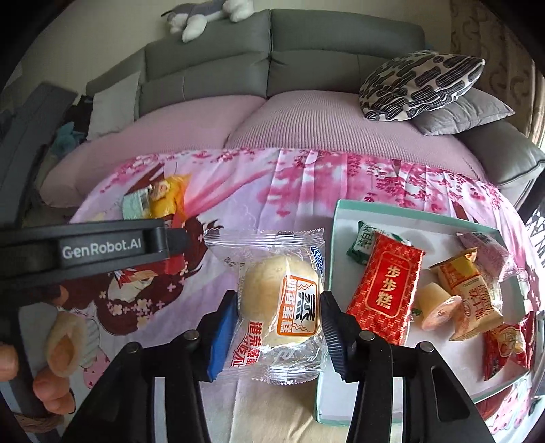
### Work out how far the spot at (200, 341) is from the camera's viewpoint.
73 millimeters.

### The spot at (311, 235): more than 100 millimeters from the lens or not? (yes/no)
Yes.

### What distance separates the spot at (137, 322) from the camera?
189 millimeters.

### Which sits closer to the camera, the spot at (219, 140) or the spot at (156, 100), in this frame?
The spot at (219, 140).

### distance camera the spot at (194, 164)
368 millimeters.

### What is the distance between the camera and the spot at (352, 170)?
322 millimeters.

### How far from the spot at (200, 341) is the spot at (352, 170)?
334 millimeters.

